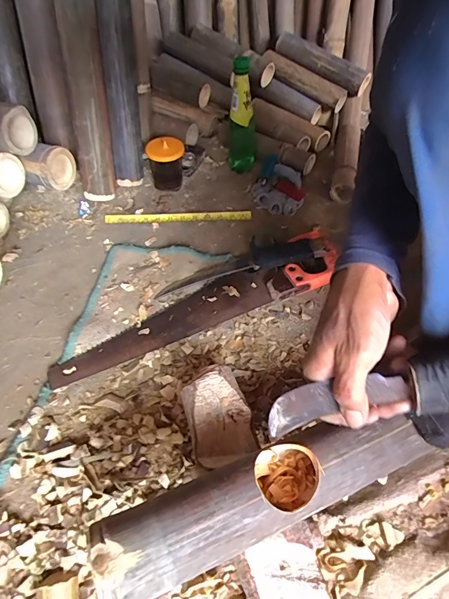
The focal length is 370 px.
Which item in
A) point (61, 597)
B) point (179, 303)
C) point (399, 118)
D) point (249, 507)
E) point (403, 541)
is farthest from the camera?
point (179, 303)

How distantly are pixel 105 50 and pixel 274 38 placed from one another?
0.475 m

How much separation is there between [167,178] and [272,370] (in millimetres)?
476

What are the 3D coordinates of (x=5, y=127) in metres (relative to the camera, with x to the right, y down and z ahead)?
(-0.347, -0.272, 0.581)

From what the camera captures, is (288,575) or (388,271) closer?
(388,271)

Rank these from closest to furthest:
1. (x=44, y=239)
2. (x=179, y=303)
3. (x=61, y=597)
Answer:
(x=61, y=597), (x=179, y=303), (x=44, y=239)

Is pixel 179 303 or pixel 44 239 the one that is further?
pixel 44 239

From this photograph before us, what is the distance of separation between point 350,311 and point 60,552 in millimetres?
392

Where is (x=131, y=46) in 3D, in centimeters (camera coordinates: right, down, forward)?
(-17.6, -47.8, 69.8)

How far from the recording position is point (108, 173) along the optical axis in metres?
0.728

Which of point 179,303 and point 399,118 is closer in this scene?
point 399,118

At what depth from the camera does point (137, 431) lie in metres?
0.478

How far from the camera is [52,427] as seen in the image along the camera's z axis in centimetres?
47.9

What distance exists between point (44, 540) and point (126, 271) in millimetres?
406

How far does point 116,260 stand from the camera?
2.188ft

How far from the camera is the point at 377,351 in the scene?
0.286 meters

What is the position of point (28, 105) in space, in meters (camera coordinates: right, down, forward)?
(-0.389, -0.386, 0.731)

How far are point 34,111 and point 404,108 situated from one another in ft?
2.558

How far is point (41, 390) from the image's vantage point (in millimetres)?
516

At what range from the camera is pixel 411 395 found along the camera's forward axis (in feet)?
1.011

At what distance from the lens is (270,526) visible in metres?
0.329

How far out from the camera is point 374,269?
303 mm

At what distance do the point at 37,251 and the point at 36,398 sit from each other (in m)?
0.303
